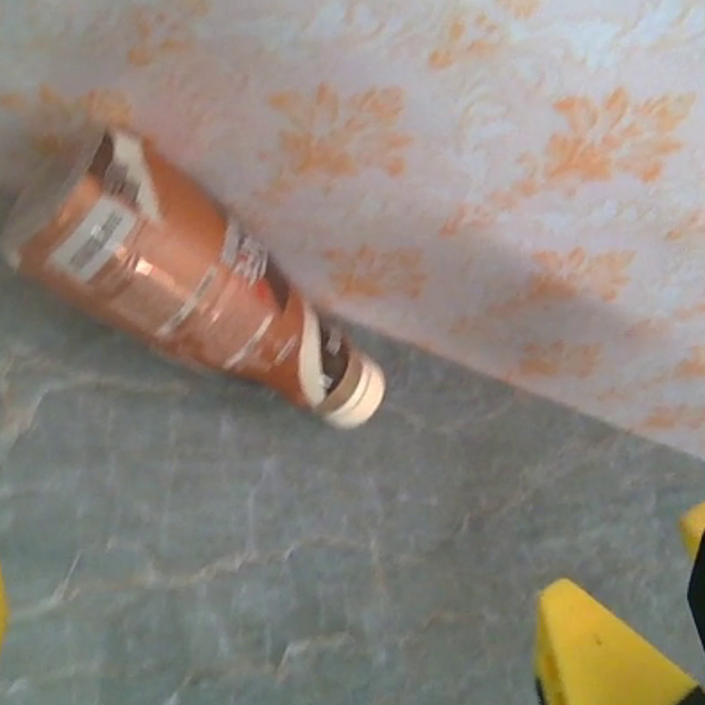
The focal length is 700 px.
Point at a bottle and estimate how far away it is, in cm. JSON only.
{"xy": [175, 272], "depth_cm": 23.2}
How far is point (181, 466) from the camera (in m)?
0.272
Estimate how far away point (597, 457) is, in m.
0.470
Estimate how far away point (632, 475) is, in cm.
49.1
